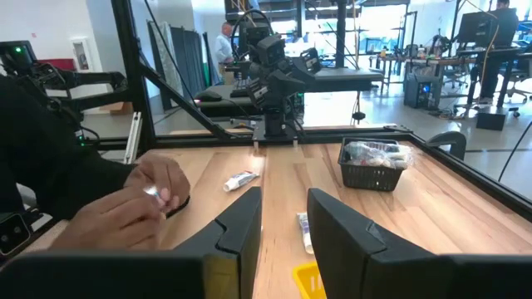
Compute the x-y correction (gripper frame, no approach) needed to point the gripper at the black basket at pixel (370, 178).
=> 17.6 cm right, then 15.5 cm down
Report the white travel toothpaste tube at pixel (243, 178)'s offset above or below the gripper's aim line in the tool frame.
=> 18.3 cm down
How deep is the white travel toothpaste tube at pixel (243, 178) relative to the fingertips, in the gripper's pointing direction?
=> 38.9 cm
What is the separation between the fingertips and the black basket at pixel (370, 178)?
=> 40.6 cm
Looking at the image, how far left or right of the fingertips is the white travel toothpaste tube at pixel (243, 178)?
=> 5.2 cm left
